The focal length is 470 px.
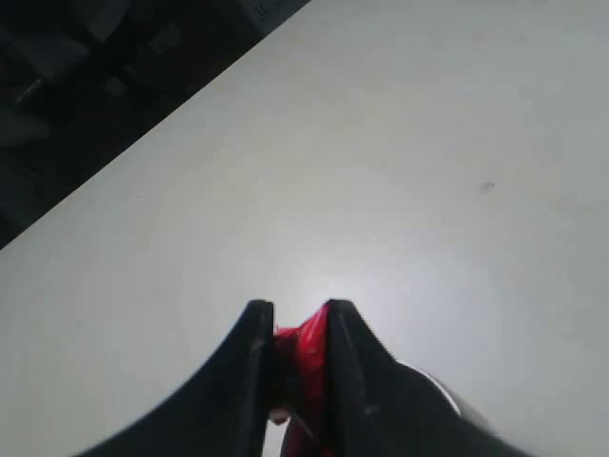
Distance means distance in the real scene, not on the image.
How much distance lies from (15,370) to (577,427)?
429 mm

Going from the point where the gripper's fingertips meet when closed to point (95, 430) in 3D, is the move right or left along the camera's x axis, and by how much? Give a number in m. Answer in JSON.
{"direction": "left", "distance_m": 0.140}

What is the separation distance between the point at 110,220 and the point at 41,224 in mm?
148

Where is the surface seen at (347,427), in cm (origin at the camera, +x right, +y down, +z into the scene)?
(0.7, 3.6, 7.9)

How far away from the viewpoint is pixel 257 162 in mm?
429

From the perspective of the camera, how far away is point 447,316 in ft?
0.806

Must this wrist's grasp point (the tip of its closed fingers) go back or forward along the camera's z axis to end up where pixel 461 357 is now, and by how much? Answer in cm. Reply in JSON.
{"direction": "forward", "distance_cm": 10.9}

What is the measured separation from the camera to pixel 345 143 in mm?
381

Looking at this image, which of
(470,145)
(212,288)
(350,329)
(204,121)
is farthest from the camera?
(204,121)

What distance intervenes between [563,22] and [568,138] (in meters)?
0.118

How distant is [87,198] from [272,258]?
1.087ft

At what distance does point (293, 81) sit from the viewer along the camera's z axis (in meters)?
0.490

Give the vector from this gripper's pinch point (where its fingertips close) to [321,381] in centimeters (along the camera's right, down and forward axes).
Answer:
(0.4, 0.6, -1.7)

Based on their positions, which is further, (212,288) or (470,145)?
(212,288)

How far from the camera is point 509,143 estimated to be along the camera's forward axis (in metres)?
0.298

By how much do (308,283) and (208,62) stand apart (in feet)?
4.354

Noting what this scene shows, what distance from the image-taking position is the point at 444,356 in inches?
9.19

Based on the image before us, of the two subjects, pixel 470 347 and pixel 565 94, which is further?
pixel 565 94

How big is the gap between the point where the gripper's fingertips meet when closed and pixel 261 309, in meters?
0.018

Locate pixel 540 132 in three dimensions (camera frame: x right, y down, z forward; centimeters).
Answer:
(14.5, -4.7, 29.1)

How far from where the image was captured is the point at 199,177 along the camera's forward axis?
46.3 cm

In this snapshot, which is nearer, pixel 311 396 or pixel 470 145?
pixel 311 396

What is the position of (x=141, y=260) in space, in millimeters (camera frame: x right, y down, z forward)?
(-145, 46, 423)

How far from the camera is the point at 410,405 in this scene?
0.072m

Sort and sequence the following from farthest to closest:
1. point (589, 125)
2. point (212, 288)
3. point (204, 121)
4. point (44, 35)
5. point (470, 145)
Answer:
1. point (44, 35)
2. point (204, 121)
3. point (212, 288)
4. point (470, 145)
5. point (589, 125)

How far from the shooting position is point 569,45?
325 millimetres

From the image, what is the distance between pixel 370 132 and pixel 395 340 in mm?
179
